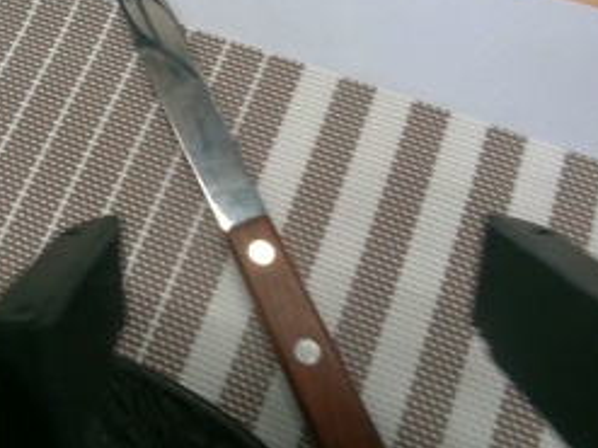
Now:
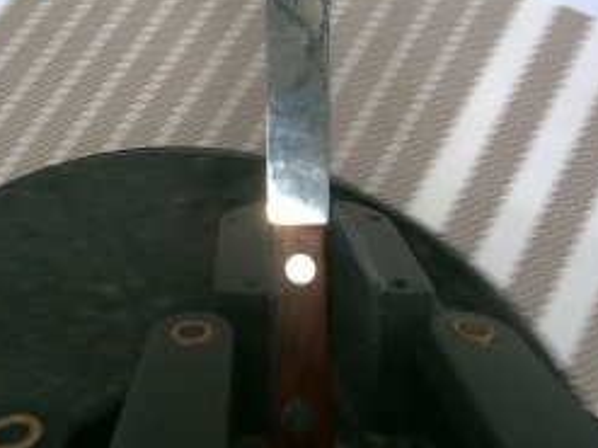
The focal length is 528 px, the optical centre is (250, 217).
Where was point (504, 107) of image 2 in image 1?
[291, 204]
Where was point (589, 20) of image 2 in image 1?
[372, 91]
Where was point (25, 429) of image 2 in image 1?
on the gripper
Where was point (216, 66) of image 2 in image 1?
out of view
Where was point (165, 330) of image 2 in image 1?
on the gripper
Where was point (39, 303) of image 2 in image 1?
out of view
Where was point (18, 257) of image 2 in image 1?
out of view
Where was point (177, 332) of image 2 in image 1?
on the gripper
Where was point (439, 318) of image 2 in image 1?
on the gripper
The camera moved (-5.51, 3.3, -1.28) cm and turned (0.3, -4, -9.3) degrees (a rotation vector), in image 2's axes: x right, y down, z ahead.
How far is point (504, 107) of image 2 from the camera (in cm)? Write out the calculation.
Match in image 1: (291, 204)
Lens distortion: small
Corrected for the turn = (291, 204) rotated by (-0.3, 4, 9.3) degrees = (330, 217)
Parallax in x = 330 - 504 = -174 px
Pixels from centre = 330 - 250 = 80 px
Depth = (focal length × move right - pixels from centre × move ahead) / parallax = (528 × (-5.51) - 80 × (-1.28)) / (-174) = (-2909.28 - (-102.4)) / (-174) = -2806.88 / (-174) = 16.1 cm
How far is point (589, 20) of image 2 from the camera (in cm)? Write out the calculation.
Match in image 1: (372, 91)
Lens distortion: small
Corrected for the turn = (372, 91) rotated by (-0.3, 4, 9.3) degrees = (430, 116)
Parallax in x = 430 - 589 = -159 px
Pixels from centre = 430 - 250 = 180 px
Depth = (focal length × move right - pixels from centre × move ahead) / parallax = (528 × (-5.51) - 180 × (-1.28)) / (-159) = (-2909.28 - (-230.4)) / (-159) = -2678.88 / (-159) = 16.8 cm
